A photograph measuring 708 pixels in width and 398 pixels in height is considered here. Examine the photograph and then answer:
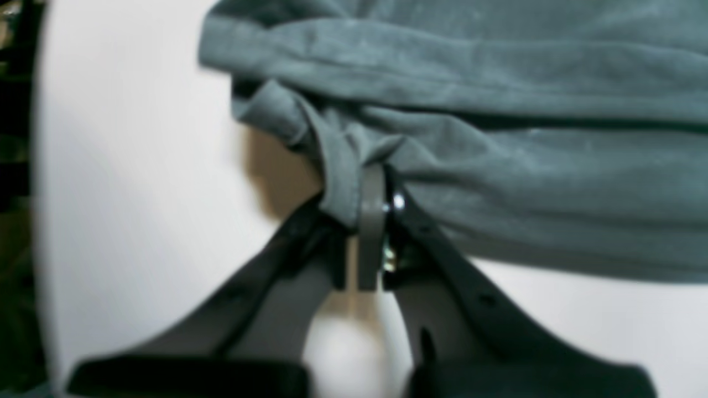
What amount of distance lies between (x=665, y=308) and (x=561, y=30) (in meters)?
0.123

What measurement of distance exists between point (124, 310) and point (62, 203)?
0.073 meters

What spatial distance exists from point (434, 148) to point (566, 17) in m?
0.074

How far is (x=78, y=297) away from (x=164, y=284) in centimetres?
5.9

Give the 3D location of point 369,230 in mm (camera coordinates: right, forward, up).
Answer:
(3, 95, -9)

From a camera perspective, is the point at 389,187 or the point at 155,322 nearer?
the point at 389,187

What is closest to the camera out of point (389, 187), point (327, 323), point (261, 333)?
point (261, 333)

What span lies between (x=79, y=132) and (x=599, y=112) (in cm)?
26.0

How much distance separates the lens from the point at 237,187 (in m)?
0.151

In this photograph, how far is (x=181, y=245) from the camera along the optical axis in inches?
6.22

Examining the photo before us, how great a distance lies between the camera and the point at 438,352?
0.240 feet

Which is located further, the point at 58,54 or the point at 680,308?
the point at 58,54

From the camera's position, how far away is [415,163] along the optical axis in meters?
0.123

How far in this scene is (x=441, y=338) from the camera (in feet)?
0.233

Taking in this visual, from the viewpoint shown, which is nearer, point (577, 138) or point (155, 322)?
point (577, 138)

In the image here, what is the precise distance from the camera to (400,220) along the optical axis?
0.090 metres

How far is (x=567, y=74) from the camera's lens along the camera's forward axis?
121mm

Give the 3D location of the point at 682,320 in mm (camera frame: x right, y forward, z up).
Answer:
(134, 122, -49)

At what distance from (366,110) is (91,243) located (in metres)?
0.172

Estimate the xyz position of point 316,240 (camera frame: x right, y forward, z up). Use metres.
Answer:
(-0.012, 0.085, -0.011)

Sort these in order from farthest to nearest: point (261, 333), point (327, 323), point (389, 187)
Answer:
point (327, 323) > point (389, 187) > point (261, 333)

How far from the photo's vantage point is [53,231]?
0.173 m

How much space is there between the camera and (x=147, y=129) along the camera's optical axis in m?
0.160
